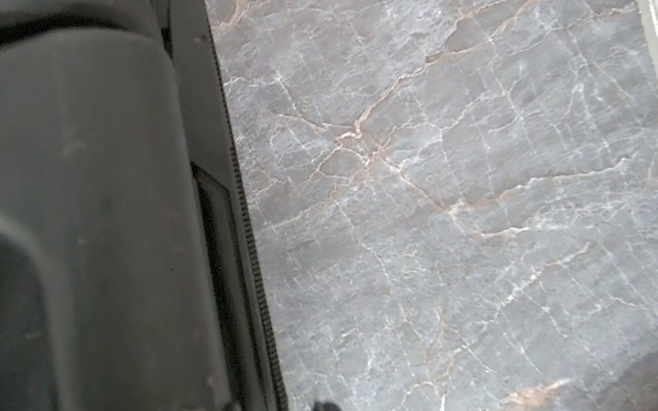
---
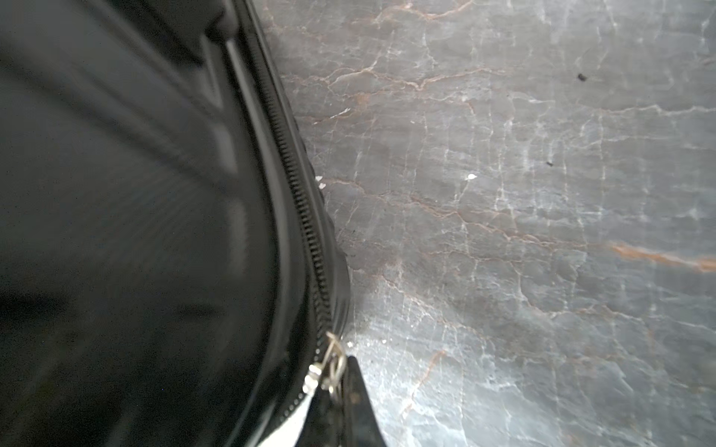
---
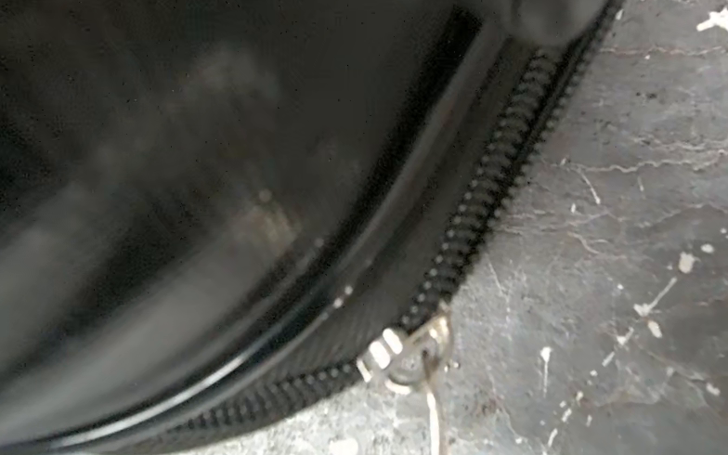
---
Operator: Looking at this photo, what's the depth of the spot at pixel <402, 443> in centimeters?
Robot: Looks like 19.0 centimetres.
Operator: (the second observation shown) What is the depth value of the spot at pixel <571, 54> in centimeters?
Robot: It's 17.3 centimetres away.
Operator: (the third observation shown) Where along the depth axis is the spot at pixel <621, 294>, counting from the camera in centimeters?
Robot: Approximately 17.7 centimetres.
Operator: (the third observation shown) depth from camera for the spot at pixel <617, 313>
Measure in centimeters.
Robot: Looks like 17.7 centimetres.
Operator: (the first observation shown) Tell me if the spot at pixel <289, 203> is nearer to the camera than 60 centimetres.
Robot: yes
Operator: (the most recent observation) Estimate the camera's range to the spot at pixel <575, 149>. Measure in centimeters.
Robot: It's roughly 18.4 centimetres from the lens.
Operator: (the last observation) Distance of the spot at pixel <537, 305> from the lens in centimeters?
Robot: Roughly 18.3 centimetres from the viewpoint.
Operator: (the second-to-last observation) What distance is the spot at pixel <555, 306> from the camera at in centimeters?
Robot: It's about 13.8 centimetres away.
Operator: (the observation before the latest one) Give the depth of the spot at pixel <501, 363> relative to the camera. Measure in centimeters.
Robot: Its depth is about 13.8 centimetres.
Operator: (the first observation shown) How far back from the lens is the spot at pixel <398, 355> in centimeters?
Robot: The depth is 27.8 centimetres.
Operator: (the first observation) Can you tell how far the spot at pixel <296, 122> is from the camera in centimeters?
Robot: 26.2 centimetres.
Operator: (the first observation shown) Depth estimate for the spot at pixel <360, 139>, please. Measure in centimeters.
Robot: I'd say 27.0 centimetres.
